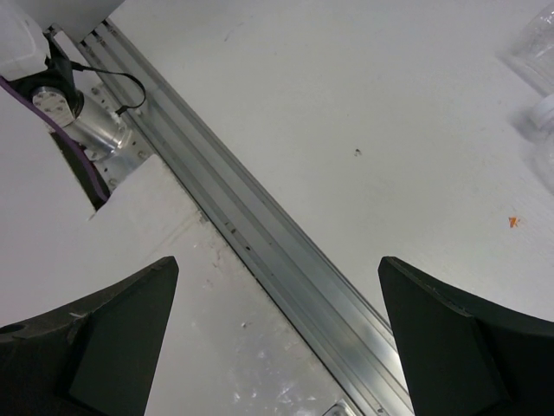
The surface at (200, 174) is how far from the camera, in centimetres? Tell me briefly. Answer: Roughly 47.3 cm from the viewpoint.
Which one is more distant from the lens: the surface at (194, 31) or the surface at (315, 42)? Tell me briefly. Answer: The surface at (194, 31) is farther.
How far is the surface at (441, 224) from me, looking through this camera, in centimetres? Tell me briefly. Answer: The surface at (441, 224) sits about 36.4 cm away.
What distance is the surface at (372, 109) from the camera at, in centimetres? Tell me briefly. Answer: I'd say 42.6 cm.
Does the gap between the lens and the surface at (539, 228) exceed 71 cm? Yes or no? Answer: no
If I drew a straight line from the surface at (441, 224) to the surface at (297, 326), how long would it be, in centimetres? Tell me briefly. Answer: That's roughly 19.2 cm.
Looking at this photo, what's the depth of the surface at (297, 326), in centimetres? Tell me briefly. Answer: About 37.7 cm.
